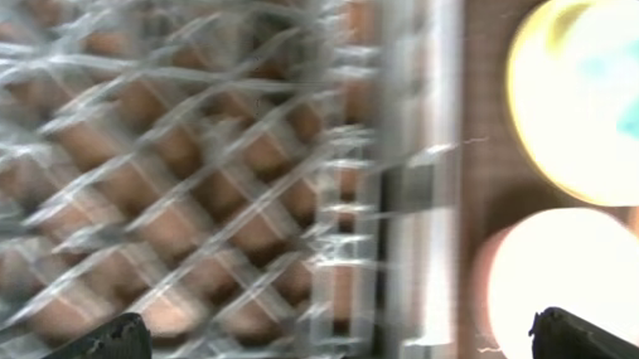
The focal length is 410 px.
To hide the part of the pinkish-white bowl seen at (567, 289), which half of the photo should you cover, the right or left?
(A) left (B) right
B
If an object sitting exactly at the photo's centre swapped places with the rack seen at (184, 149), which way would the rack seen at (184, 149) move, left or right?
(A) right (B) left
A
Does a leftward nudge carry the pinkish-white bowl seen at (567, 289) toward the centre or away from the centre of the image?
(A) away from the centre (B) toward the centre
B
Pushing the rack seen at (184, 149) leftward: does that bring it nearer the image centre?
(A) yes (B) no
B
